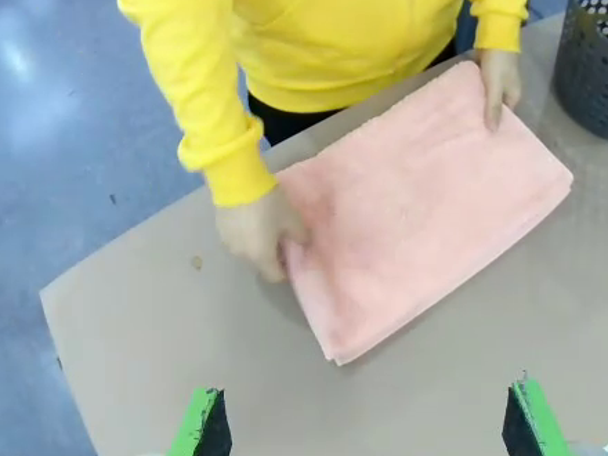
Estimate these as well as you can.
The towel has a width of 9.9 inches.
